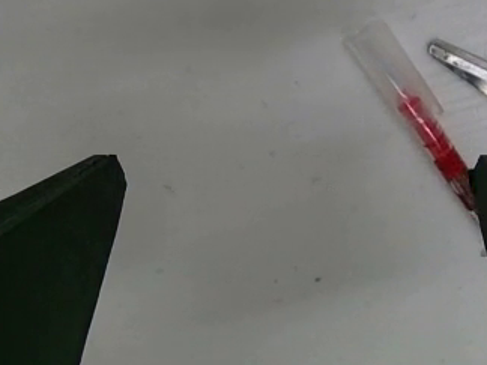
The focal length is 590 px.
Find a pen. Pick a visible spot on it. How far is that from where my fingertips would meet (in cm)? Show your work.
Where the fingertips would meet: pixel (296, 167), depth ~ 14.9 cm
Pen: pixel (397, 80), depth ~ 21.1 cm
Ahead = object depth - fingertip depth = 21.1 - 14.9 = 6.2 cm
Right of the fingertips ~ 3.4 cm
Down from the fingertips ~ -2.4 cm
Total distance = sqrt(ahead**2 + right**2 + down**2) = sqrt(6.2**2 + 3.4**2 + (-2.4)**2) = 7.5 cm
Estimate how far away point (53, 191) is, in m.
0.116
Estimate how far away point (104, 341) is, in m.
0.258
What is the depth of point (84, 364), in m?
0.264
